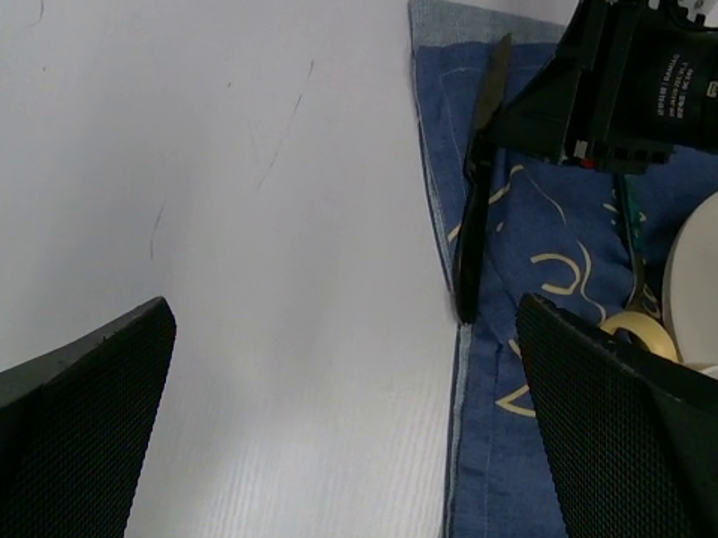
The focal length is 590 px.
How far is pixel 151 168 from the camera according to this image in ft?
1.11

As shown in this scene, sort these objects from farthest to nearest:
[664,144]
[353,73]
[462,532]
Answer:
[353,73], [462,532], [664,144]

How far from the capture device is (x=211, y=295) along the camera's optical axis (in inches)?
13.26

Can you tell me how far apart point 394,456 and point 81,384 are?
275mm

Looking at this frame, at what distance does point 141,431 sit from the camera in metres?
0.13

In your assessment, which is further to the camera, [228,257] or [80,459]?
[228,257]

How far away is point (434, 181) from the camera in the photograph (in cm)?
37.4

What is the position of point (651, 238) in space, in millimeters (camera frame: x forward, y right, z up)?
(407, 203, 22)

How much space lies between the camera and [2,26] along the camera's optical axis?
1.080 ft

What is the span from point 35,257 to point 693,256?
420 millimetres

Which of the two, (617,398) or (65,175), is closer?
(617,398)

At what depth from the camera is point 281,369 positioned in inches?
13.41

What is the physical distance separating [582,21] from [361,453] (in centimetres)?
26.8

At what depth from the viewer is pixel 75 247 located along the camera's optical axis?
1.059 ft

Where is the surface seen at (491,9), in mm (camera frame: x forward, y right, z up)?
(408, 94, 185)

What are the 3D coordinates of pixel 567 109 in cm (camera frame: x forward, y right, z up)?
(31.1, 11.2, 8.6)

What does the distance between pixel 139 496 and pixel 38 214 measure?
164mm

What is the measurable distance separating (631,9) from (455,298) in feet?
0.60

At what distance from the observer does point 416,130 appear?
381 mm

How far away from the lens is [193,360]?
33.0 centimetres

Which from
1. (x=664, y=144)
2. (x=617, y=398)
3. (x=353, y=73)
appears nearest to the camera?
(x=617, y=398)

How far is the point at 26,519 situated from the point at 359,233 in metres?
0.29

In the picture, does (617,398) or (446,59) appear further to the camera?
(446,59)
